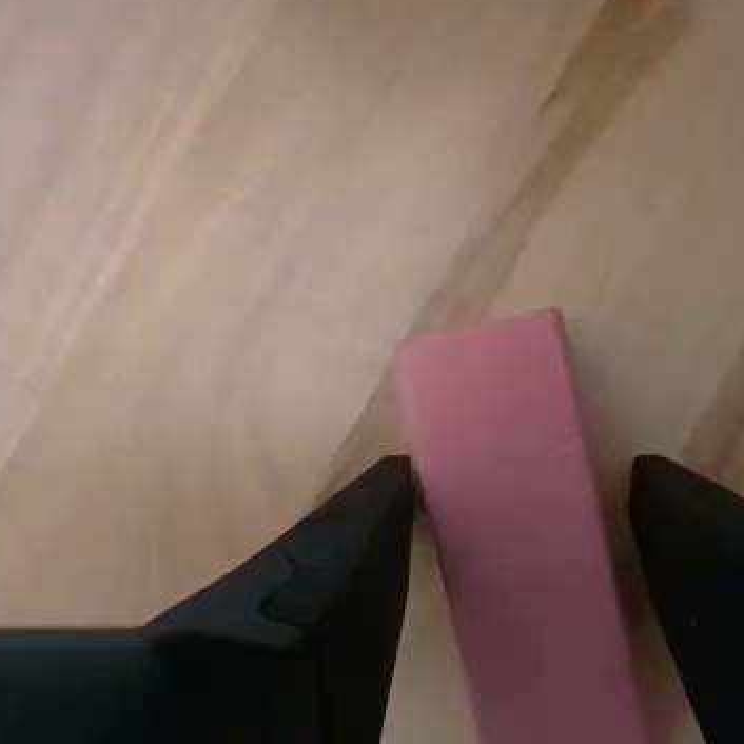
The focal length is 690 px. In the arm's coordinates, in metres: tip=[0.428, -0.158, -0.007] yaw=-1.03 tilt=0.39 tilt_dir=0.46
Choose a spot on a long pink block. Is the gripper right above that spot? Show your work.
Long pink block: pixel (485, 384)
Going straight down, the gripper lands at: (515, 490)
Offset right in the image ≈ -0.005 m
Offset up in the image ≈ 0.016 m
Image right, in the arm's axes = (cos(yaw), sin(yaw)) = (cos(-1.03), sin(-1.03)) = (0.515, -0.857)
Image up, in the arm's axes = (-sin(yaw), cos(yaw)) = (0.857, 0.515)
Move = offset right × image right + offset up × image up = -0.005 × (0.515, -0.857) + 0.016 × (0.857, 0.515) = (0.011, 0.013) m
Target = tip + move = (0.428, -0.158) + (0.011, 0.013) = (0.439, -0.145) m
Length of the move = √(0.011² + 0.013²) = 0.017 m
Lined up (within 0.02 m)? 0.017 < 0.02, so yes
